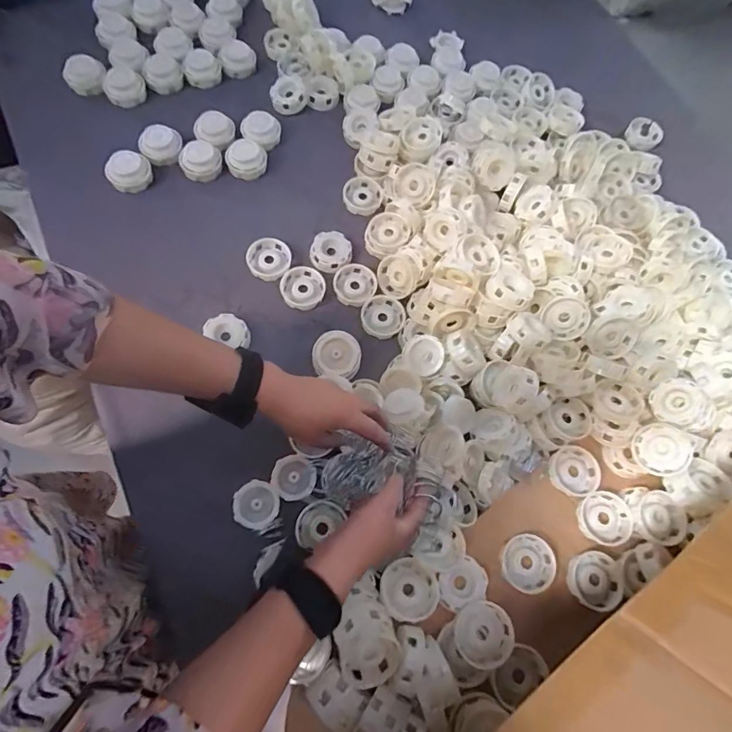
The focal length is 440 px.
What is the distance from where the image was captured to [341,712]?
417mm

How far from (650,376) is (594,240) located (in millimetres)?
213

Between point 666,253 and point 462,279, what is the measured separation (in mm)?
304

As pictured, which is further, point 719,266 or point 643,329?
point 719,266

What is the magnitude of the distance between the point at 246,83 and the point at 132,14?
0.717 feet

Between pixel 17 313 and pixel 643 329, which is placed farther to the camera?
pixel 643 329

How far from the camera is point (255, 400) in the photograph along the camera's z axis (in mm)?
393

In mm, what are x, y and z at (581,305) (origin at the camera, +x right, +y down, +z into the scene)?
(284, -80, 581)

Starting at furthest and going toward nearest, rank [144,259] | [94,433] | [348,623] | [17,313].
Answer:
1. [94,433]
2. [144,259]
3. [348,623]
4. [17,313]

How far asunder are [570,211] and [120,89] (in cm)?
71.0

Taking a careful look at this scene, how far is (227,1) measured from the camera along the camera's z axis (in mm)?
743

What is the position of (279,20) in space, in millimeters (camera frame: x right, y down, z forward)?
(-145, -578, 738)

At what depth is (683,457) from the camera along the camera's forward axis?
0.51 meters

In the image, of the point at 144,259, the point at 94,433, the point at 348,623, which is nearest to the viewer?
the point at 348,623

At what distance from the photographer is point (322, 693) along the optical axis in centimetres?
42.7

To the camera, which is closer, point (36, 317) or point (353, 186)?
point (36, 317)

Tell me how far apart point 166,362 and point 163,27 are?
66.2cm

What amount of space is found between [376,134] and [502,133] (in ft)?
0.68

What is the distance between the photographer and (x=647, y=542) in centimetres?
50.8

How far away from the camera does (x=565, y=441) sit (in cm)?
55.6

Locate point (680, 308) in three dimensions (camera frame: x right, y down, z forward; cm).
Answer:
(43.7, -7.9, 61.3)

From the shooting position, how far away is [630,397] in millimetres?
567

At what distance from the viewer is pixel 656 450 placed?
530mm
